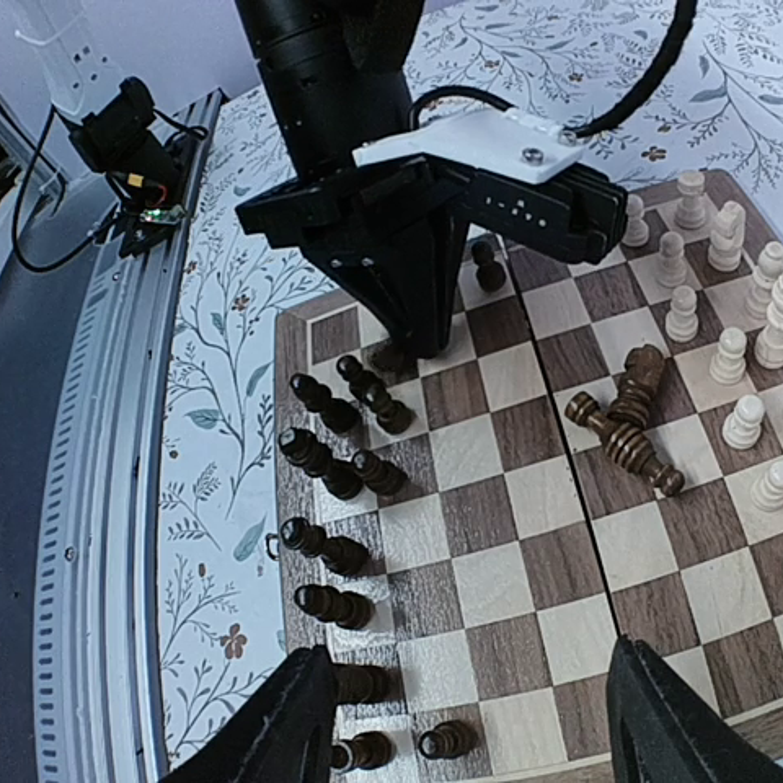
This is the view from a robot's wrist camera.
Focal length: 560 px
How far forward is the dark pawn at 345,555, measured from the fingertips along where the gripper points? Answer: Approximately 4.4 inches.
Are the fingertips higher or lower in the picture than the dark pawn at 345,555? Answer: Lower.
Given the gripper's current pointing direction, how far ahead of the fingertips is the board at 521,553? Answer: Approximately 4.2 inches.
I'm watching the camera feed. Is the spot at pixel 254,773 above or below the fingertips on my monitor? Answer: Below.
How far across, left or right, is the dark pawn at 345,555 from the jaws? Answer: Left 2.0 inches.
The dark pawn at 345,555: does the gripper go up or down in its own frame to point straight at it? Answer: Down.
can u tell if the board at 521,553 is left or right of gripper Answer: Right.
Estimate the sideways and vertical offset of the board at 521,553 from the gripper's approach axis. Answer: Right 0.9 inches and down 2.6 inches.
